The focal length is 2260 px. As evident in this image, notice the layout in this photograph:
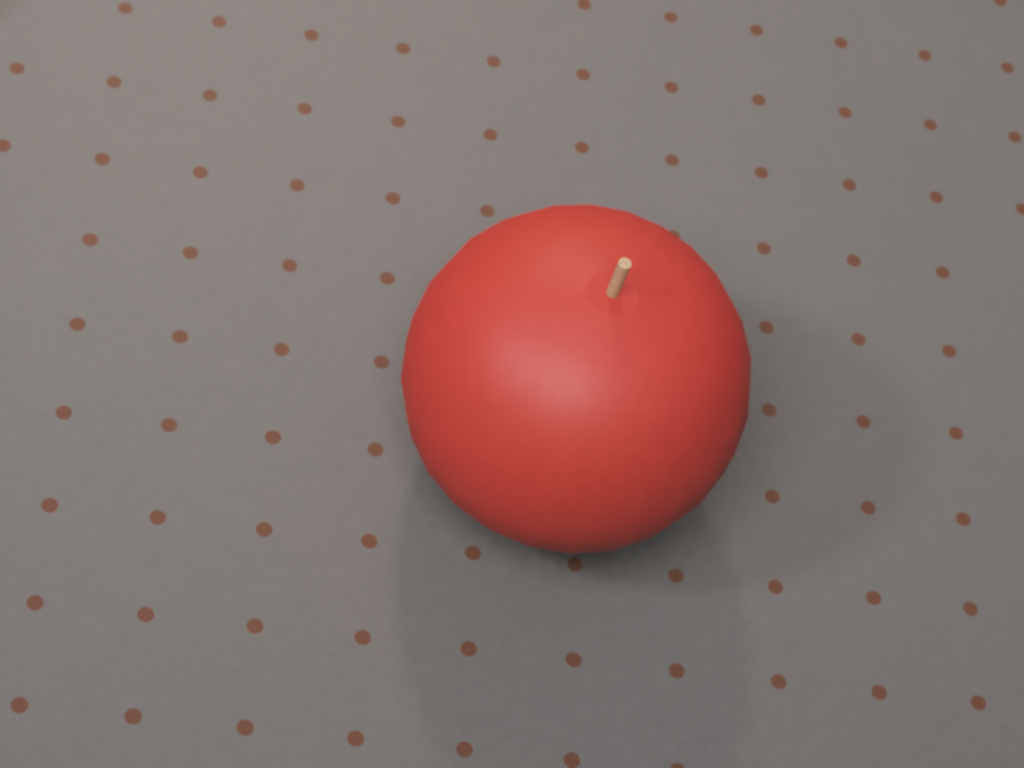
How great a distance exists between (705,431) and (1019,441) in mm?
108

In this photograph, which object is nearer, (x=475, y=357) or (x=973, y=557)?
(x=475, y=357)

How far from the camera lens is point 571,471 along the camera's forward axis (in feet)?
1.389

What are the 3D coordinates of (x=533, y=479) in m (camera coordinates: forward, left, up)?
(0.426, -0.004, -0.018)

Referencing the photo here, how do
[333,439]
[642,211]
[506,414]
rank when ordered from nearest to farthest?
[506,414]
[333,439]
[642,211]

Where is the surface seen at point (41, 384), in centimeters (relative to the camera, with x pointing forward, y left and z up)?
(46.6, 9.7, 0.0)

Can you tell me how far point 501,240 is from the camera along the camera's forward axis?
0.438 metres

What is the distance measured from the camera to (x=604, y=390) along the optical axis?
0.420m

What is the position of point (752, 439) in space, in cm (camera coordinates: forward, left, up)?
(49.3, -5.2, -1.2)

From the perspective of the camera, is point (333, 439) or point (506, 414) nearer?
point (506, 414)

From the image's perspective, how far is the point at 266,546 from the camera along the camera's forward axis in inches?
18.01

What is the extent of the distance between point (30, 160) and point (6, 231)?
1.9 cm

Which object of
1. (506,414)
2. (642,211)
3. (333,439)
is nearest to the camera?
(506,414)

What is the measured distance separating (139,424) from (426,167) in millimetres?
94

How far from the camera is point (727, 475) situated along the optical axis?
19.16 inches

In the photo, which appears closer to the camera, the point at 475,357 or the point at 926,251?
the point at 475,357

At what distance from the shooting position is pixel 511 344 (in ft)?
1.386

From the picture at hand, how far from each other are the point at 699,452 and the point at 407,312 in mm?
89

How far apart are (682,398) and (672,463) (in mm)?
13

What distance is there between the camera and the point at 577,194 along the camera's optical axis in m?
0.517

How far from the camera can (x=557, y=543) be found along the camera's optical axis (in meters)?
0.441

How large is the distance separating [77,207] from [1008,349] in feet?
0.695

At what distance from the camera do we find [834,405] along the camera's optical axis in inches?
19.73
